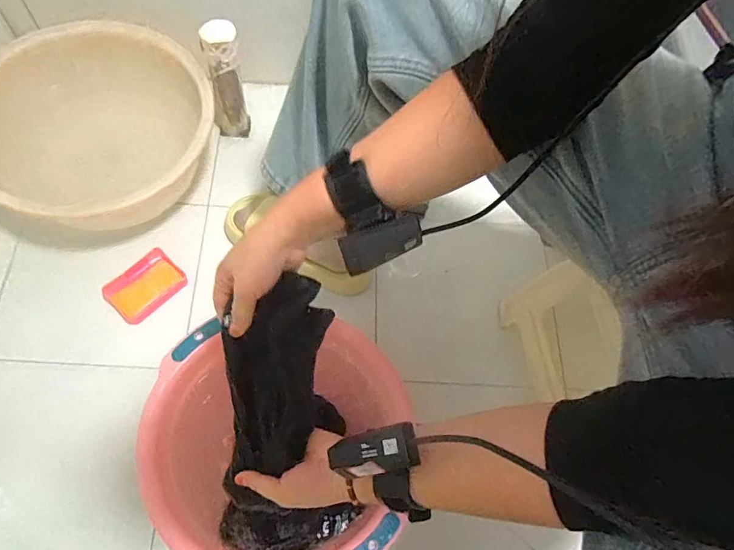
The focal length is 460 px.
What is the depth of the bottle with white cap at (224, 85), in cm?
77.9
